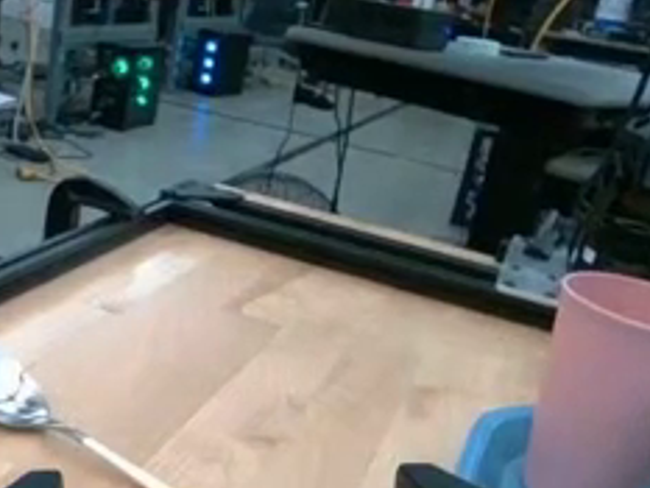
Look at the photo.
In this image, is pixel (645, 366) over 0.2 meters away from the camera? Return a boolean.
True
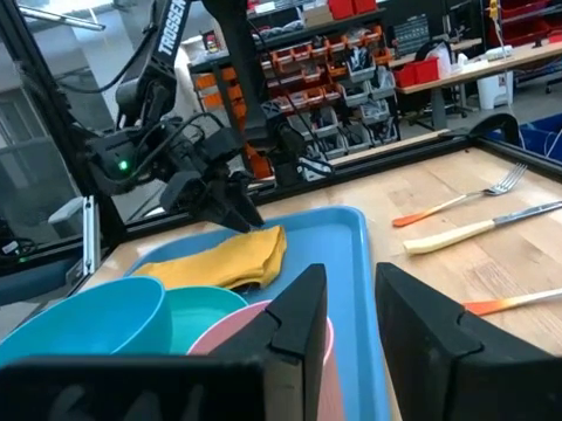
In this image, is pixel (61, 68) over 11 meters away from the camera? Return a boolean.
False
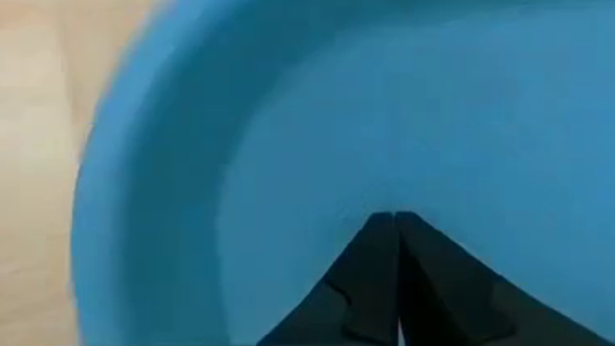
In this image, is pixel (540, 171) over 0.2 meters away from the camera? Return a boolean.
False
